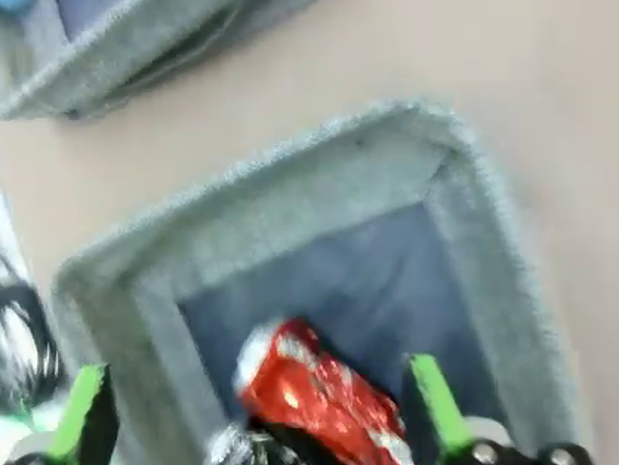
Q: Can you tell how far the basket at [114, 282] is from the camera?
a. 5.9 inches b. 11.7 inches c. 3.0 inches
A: b
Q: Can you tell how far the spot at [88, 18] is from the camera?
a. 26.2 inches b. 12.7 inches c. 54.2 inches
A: b
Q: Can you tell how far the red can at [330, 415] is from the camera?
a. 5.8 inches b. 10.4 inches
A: b
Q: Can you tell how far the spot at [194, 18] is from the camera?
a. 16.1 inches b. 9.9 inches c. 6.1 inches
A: b
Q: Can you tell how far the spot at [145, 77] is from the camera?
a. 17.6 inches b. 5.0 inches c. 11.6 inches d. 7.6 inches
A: c
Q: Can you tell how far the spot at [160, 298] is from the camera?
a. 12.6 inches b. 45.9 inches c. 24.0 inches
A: a
